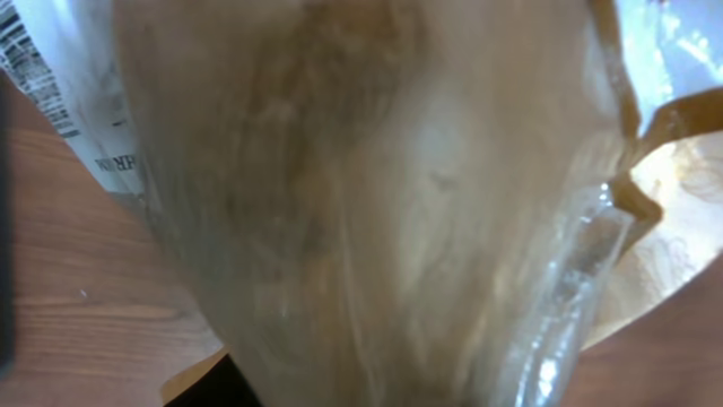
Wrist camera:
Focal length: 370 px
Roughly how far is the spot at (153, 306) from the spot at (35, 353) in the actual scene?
Approximately 12.3 cm.

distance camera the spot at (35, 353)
The spot at (35, 353) sits about 37.2 cm away.

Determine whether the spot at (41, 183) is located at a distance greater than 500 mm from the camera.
no

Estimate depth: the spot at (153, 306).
It's about 38.3 cm away.

